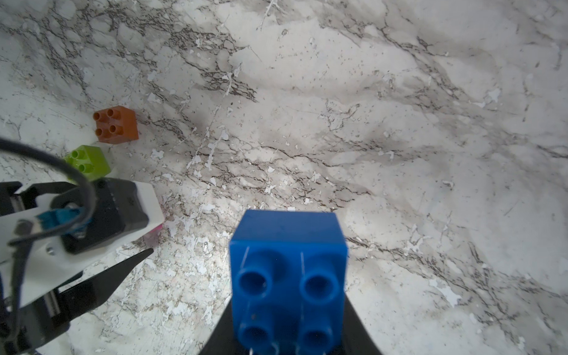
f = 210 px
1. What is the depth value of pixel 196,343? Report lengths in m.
0.233 m
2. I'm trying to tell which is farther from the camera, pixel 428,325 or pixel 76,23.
pixel 76,23
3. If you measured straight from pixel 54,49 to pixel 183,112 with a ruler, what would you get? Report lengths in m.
0.180 m
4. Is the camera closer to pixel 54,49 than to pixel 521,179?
no
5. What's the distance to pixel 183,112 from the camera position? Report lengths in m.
0.231 m
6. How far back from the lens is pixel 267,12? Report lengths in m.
0.221 m
